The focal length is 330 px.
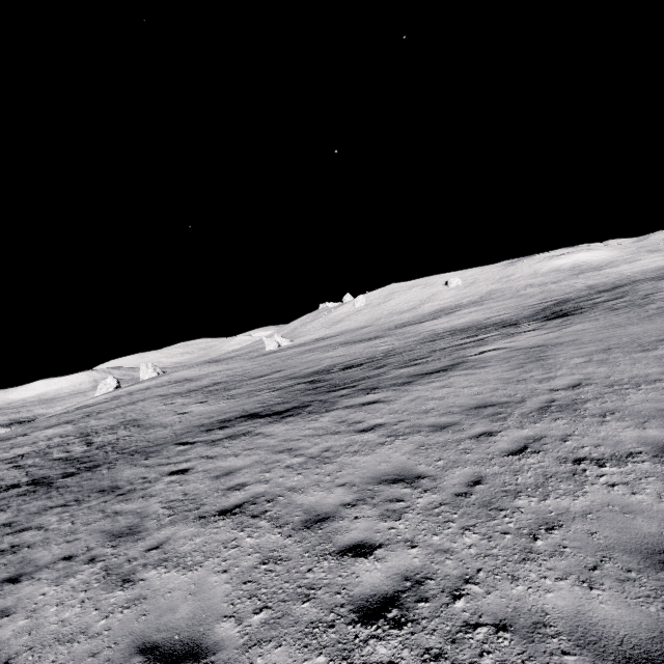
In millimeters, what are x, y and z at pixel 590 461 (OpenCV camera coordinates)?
(4218, 2105, 5410)

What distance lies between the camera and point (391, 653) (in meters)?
3.16

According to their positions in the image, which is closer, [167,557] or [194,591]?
[194,591]

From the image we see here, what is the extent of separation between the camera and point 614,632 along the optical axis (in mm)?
2869

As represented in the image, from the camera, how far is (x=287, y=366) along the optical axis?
34875mm

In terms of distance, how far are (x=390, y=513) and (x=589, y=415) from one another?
4.93 meters

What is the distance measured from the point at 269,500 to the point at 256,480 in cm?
125

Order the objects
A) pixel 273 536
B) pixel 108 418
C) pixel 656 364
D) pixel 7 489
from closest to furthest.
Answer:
pixel 273 536 < pixel 656 364 < pixel 7 489 < pixel 108 418

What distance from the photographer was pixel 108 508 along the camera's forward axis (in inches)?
332

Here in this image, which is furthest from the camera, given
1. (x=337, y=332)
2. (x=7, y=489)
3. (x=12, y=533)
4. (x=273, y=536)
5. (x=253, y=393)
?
(x=337, y=332)

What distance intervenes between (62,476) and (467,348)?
19671 mm

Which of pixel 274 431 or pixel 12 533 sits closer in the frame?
pixel 12 533

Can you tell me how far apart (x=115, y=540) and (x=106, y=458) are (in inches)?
355

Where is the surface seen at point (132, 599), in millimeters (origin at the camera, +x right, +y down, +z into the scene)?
(-2904, 3885, 4828)

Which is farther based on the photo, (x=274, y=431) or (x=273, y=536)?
(x=274, y=431)

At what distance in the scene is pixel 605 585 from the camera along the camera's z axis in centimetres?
330

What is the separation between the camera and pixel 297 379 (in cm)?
2391

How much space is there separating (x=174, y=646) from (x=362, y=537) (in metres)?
2.58

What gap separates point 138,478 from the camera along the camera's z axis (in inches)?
403

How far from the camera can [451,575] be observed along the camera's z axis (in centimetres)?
387

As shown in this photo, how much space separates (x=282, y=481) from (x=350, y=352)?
2622cm

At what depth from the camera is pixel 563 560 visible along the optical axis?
3.70 meters

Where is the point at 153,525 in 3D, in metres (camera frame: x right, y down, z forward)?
(-3.75, 4.05, 6.95)
